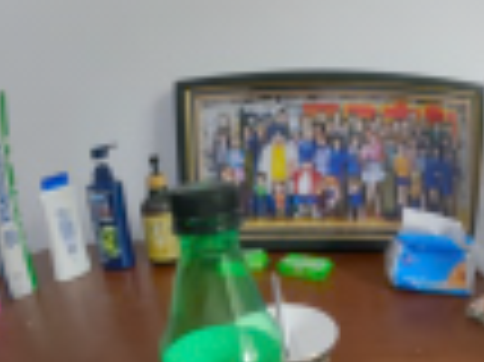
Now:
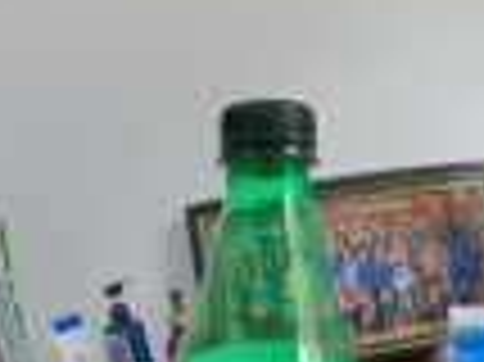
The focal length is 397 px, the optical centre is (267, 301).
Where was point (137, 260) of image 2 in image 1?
[125, 124]
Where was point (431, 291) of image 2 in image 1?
[399, 192]
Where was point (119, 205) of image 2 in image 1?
[116, 75]
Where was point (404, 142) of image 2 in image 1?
[400, 49]
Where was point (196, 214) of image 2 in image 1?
[185, 88]
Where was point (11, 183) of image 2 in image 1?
[17, 55]
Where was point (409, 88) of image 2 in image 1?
[415, 1]
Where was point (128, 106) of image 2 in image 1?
out of view
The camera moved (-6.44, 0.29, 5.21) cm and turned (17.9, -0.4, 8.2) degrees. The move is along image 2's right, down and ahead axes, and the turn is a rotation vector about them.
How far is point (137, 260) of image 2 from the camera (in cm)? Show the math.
Same point in image 1: (125, 124)
Lens distortion: too large to triangulate
Depth by eye ≈ 78.3 cm
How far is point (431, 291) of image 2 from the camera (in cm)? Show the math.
Same point in image 1: (399, 192)
Lens distortion: too large to triangulate
Depth by eye ≈ 69.9 cm
